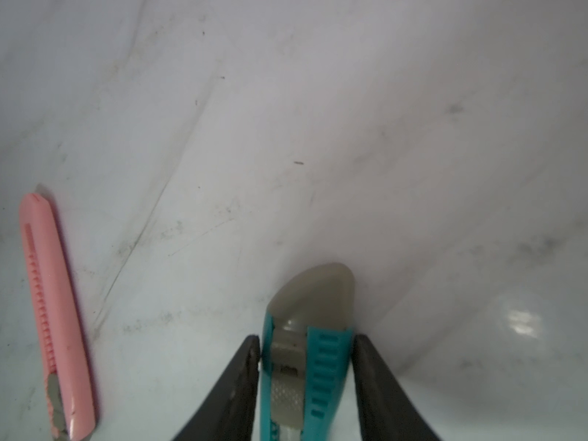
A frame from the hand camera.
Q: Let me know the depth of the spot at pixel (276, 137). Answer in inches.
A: The spot at pixel (276, 137) sits about 3.8 in away.
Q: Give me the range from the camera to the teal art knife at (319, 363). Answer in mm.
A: The teal art knife at (319, 363) sits about 84 mm away.
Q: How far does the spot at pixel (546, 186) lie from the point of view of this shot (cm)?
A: 6.8 cm or so.
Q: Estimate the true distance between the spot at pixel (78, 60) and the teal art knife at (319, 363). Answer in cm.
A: Roughly 17.6 cm in a straight line.
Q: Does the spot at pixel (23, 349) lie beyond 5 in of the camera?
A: yes
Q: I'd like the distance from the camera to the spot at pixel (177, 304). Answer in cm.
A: 12.9 cm.
